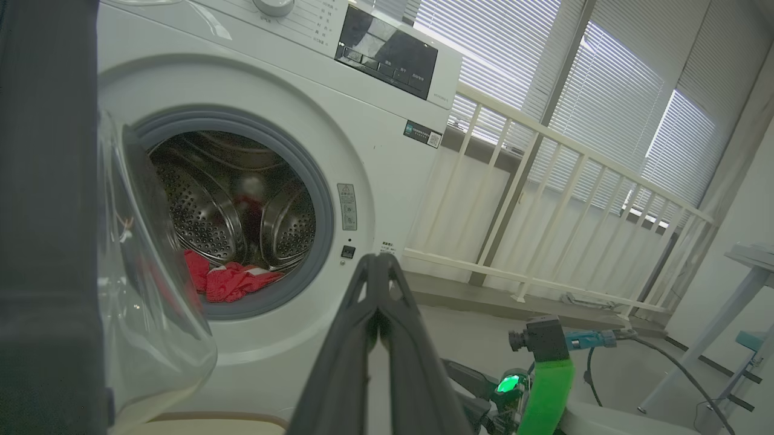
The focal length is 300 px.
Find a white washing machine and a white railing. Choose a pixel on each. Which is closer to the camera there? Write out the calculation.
White washing machine: pixel (312, 79), depth ~ 39.4 cm
White railing: pixel (600, 267), depth ~ 185.2 cm
Depths: 39.4 < 185.2
Answer: white washing machine
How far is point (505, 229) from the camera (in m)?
1.625
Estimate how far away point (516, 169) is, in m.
1.535
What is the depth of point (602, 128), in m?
1.642
